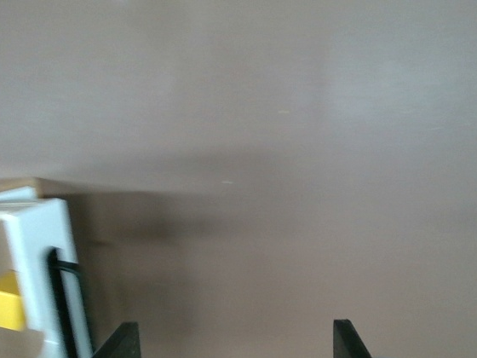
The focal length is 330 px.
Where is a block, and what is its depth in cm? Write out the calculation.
Pixel: (2, 308)
Edges: (5, 274), (5, 328)
Size in pixels = 328 - 274 = 54 px
True size ~ 6.9 cm
Depth = focal length * true size / size in pixels = 330 * 6.9 / 54 = 42.2 cm
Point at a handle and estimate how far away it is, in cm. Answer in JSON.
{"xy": [64, 303], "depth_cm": 42.5}
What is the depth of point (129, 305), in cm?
58.5
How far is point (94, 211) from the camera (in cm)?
54.7
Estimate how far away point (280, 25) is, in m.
0.452
